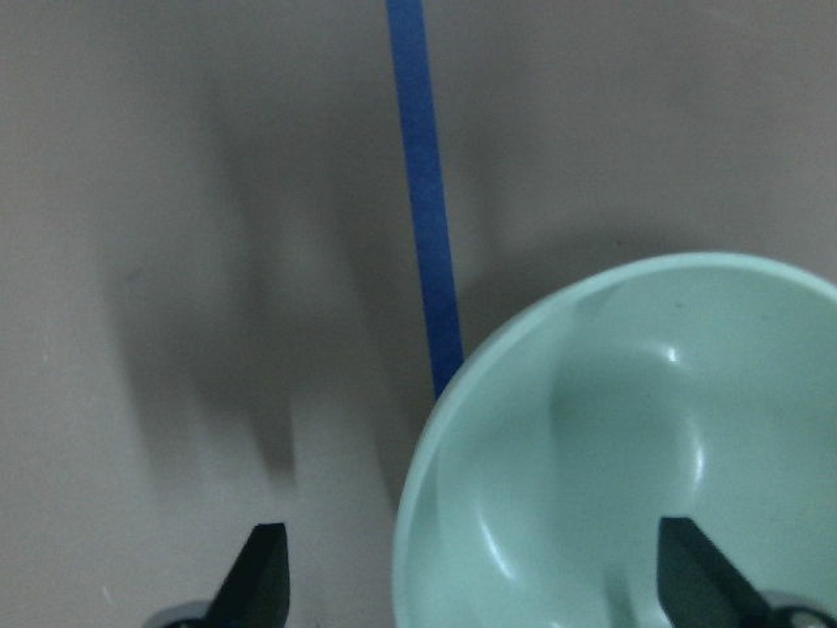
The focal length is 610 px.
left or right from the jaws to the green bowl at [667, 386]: right
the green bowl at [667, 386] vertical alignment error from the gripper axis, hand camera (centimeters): 3.4 up
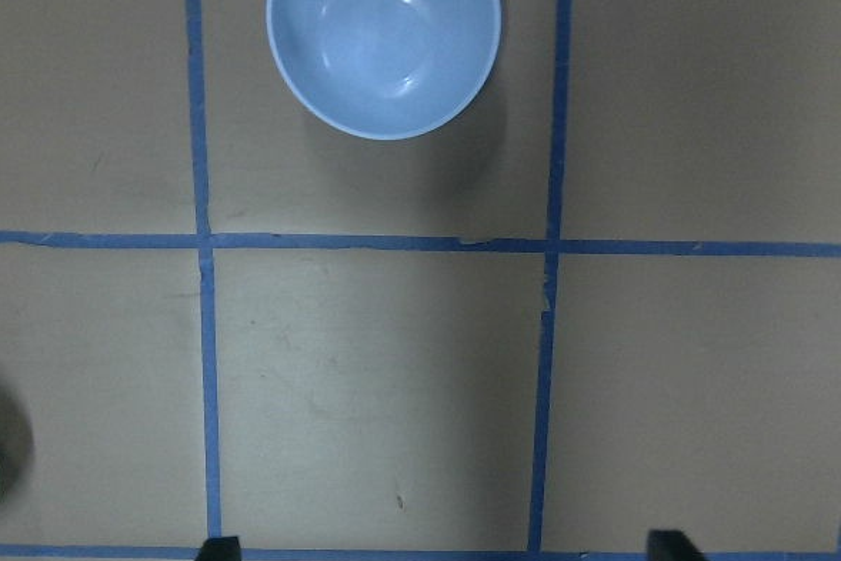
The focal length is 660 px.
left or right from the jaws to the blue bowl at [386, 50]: left
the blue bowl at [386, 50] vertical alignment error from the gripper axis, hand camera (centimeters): 19.5 up
